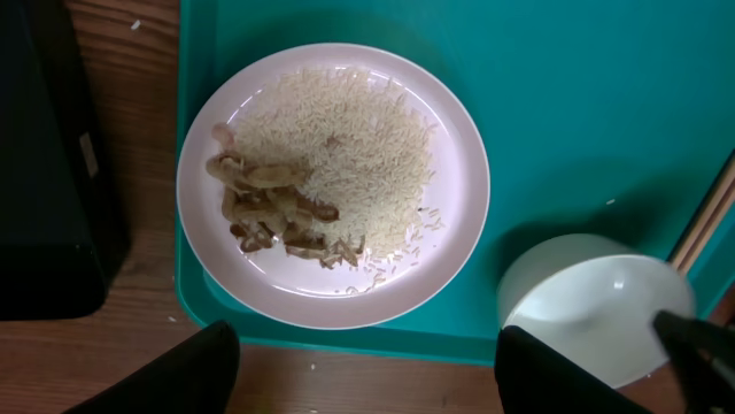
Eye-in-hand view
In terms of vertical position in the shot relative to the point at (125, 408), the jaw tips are further up.
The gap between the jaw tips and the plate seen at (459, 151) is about 15.7 cm.
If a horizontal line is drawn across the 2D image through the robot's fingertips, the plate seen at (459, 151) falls above it.
